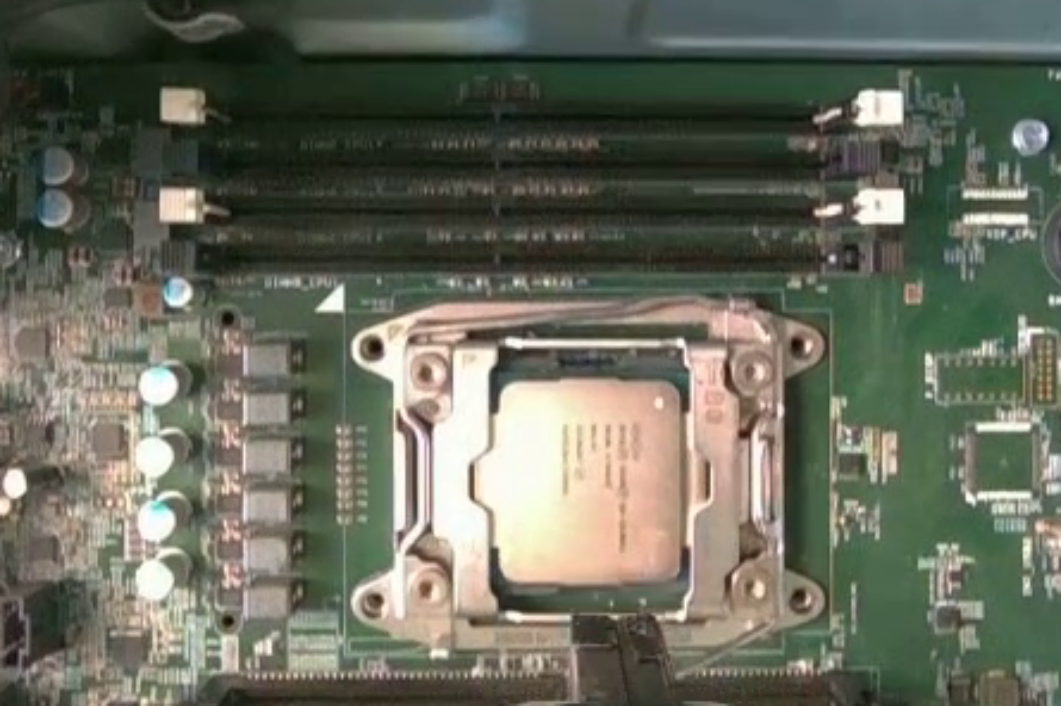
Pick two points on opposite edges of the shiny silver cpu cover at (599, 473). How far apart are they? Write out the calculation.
Physical size ≈ 8.3 cm
Opposite edges: (395, 476), (784, 471)
Size in pixels = sqrt((784 - 395)^2 + (476 - 471)^2) = 389 px
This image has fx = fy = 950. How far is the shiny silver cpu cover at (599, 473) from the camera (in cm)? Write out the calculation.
Depth = focal length * physical size / size in pixels = 950 * 8.3 / 389 = 20.3 cm
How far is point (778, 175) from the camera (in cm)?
20.6
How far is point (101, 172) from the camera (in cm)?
20.7
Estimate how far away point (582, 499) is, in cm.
19.9
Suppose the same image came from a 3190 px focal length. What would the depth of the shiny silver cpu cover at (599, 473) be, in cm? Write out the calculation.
Depth = focal length * physical size / size in pixels = 3190 * 8.3 / 389 = 68.1 cm
